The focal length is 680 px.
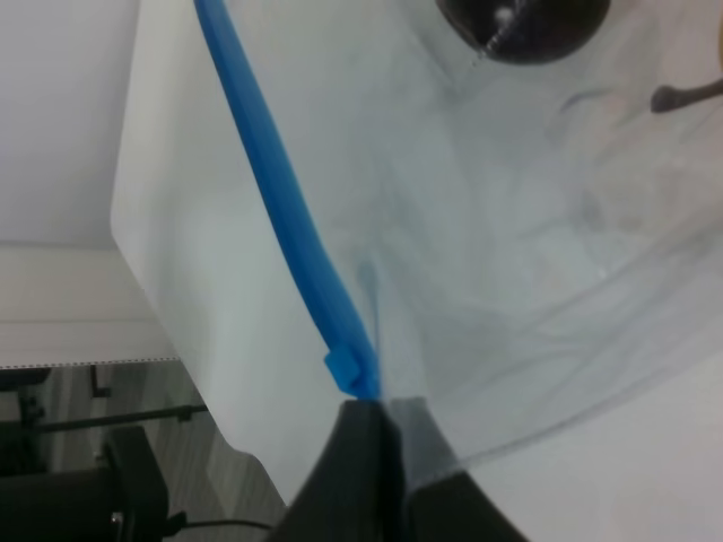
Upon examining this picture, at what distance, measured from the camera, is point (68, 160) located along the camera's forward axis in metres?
0.74

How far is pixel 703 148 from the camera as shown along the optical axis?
232mm

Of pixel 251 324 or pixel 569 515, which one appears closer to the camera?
pixel 569 515

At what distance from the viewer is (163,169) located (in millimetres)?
631

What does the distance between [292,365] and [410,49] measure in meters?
0.21

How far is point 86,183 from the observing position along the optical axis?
0.77 metres

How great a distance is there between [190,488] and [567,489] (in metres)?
2.12

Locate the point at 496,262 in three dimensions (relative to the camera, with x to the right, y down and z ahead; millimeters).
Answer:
(61, -6, 302)

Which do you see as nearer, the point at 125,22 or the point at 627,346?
the point at 627,346

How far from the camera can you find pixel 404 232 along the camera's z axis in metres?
0.35

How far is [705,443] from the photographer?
231 millimetres

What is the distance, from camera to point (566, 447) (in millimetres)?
275

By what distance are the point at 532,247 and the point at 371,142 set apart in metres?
0.13

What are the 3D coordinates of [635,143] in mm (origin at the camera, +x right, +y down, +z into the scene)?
(101, -48, 250)

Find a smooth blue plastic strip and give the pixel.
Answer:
[278,191]

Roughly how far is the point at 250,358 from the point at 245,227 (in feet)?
0.31

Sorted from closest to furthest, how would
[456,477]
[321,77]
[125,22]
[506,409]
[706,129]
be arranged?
[456,477], [706,129], [506,409], [321,77], [125,22]

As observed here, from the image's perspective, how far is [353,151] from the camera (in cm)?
39.2
